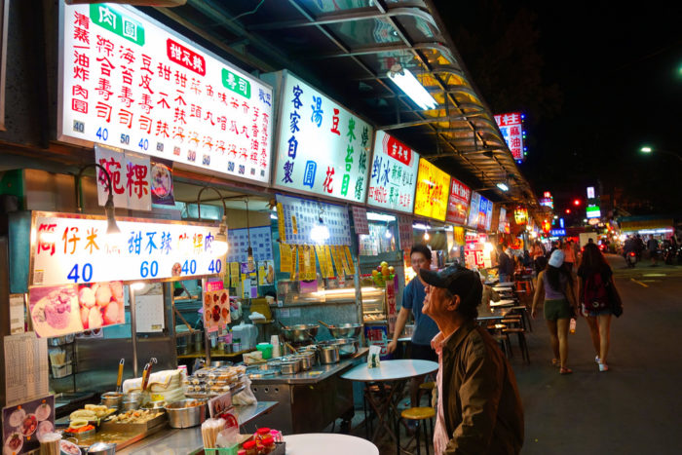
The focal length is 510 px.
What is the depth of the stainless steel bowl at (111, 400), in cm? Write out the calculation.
Edges: (101, 400), (122, 400)
Real size ≈ 20.4 cm
Size in pixels = 122 - 101 = 21 px
Distance from the camera = focal length · real size / size in pixels = 510 · 20.4 / 21 = 495.4 cm
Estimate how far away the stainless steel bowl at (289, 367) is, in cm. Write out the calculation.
Edges: (280, 367), (300, 367)
Real size ≈ 25.0 cm
Size in pixels = 300 - 280 = 20 px
Distance from the camera = focal length · real size / size in pixels = 510 · 25.0 / 20 = 637.5 cm
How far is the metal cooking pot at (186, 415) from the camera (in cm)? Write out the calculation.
Edges: (166, 412), (206, 412)
Real size ≈ 36.9 cm
Size in pixels = 206 - 166 = 40 px
Distance from the camera = focal length · real size / size in pixels = 510 · 36.9 / 40 = 470.5 cm
